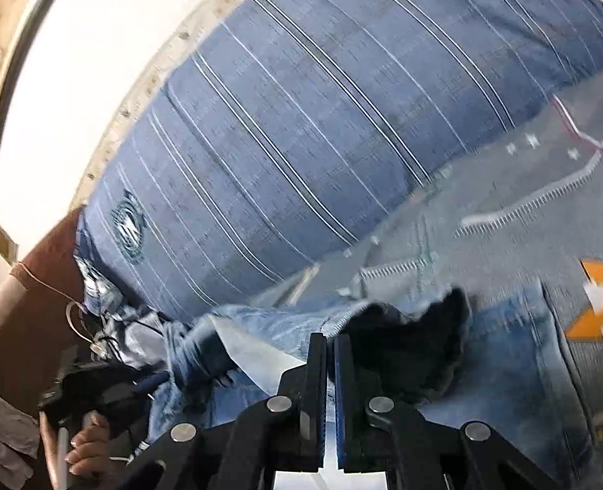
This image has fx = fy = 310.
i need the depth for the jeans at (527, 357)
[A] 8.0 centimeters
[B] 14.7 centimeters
[B] 14.7 centimeters

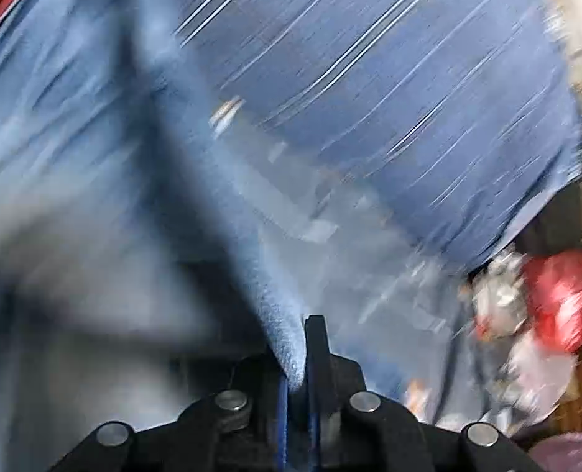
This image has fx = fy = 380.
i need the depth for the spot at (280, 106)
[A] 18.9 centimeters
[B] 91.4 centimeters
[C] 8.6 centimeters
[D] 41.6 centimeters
[D] 41.6 centimeters

